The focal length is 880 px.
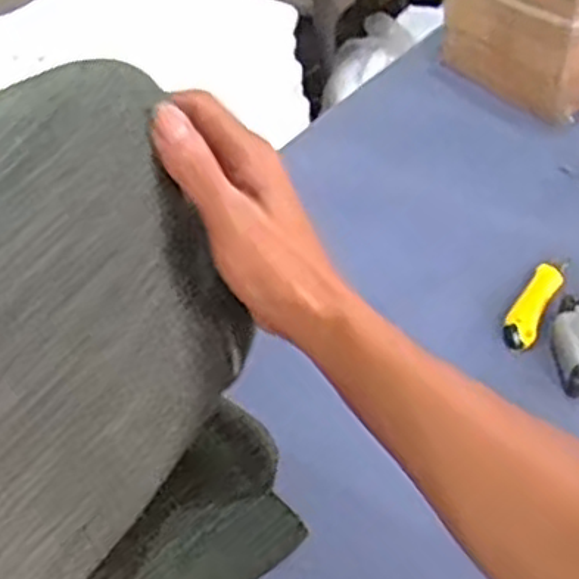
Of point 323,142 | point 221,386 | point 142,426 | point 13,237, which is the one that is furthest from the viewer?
point 323,142

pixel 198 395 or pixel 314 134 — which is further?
pixel 314 134

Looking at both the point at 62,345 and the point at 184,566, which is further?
the point at 184,566

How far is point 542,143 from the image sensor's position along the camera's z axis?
4.108 feet

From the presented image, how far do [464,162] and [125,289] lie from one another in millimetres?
989

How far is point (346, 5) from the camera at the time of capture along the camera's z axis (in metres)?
2.445

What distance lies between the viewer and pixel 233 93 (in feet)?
7.344

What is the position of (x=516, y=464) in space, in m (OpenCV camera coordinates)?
(0.106, 0.082, 0.406)

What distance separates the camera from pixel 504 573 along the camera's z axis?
0.410m

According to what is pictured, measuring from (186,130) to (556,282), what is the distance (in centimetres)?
71.0

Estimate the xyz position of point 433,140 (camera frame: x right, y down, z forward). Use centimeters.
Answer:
(22.2, -22.8, 136.4)

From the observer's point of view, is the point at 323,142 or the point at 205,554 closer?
the point at 205,554

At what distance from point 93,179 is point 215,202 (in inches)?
2.35

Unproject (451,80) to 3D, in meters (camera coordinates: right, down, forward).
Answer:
(0.256, -0.329, 1.402)

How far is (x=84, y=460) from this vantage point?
1.243 feet

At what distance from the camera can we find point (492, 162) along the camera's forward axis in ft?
4.172

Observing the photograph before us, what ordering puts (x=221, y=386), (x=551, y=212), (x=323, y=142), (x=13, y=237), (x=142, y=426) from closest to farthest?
1. (x=13, y=237)
2. (x=142, y=426)
3. (x=221, y=386)
4. (x=551, y=212)
5. (x=323, y=142)

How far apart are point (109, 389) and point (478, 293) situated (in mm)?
753

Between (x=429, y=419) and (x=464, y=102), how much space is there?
1.035m

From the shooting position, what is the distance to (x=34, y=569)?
0.364m

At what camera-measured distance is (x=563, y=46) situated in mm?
1208

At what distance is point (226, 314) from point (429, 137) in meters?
0.982

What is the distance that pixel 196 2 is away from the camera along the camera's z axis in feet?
7.153
